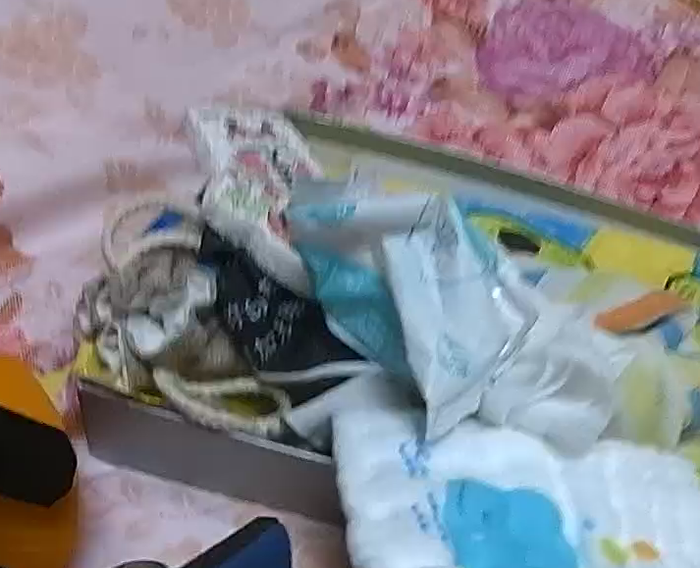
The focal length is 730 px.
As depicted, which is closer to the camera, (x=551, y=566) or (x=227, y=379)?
(x=551, y=566)

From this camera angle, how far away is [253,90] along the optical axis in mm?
440

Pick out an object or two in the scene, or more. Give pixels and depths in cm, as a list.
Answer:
- grey tray [201,447]: 22.6 cm
- blue elephant [524,552]: 16.8 cm

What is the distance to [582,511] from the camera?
186mm

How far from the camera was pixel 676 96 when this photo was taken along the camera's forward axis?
0.51 metres

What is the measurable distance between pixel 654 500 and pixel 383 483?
83 mm

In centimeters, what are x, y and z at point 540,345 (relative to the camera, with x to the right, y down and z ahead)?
(5.7, 1.8, 21.3)

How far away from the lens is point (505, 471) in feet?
0.63

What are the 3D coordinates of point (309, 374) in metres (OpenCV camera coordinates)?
(-0.013, 0.028, 0.228)

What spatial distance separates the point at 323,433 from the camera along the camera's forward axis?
0.725 ft

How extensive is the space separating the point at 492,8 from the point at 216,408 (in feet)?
1.43

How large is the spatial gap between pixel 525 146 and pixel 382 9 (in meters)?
0.15

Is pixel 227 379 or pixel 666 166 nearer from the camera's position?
pixel 227 379

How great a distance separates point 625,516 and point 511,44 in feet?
1.40

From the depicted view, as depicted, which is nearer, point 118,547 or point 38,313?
point 118,547

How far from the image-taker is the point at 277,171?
0.28 m

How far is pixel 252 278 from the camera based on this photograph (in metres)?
0.25

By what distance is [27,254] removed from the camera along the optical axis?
0.993 feet
